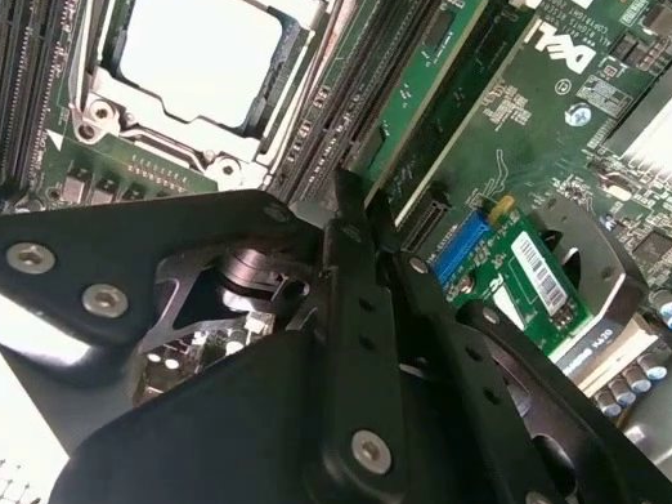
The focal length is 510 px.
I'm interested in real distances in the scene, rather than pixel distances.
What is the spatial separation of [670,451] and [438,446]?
0.199 m

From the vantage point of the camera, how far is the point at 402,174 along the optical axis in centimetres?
17.5

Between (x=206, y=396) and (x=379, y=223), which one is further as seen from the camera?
(x=379, y=223)

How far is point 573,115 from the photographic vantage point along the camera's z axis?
0.170 meters

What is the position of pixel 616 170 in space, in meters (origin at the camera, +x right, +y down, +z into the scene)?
(0.097, -0.028, 0.178)

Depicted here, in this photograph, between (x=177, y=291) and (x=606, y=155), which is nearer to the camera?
(x=177, y=291)

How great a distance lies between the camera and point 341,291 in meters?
0.096

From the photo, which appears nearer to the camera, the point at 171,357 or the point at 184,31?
the point at 184,31

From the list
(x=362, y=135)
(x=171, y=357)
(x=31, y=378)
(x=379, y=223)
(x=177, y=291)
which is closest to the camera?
(x=31, y=378)

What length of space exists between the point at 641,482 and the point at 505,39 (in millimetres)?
110

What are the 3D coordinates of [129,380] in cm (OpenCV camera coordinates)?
(-3.1, 1.9, 7.6)

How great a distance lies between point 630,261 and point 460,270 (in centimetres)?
6.7

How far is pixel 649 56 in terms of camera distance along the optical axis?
0.527 ft

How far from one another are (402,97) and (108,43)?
0.313 feet

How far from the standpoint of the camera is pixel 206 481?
0.200 feet

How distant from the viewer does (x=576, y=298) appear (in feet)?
0.440

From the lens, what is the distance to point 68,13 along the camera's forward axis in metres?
0.154

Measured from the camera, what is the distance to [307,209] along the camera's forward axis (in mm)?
142

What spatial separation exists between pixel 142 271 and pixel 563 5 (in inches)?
5.75

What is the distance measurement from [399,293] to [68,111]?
0.442ft

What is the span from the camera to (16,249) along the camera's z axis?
0.237 feet

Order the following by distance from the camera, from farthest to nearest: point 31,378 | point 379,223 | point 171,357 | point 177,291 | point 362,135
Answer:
point 171,357
point 362,135
point 379,223
point 177,291
point 31,378

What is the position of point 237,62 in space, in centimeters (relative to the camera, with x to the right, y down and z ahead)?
(-3.1, -6.0, 15.7)
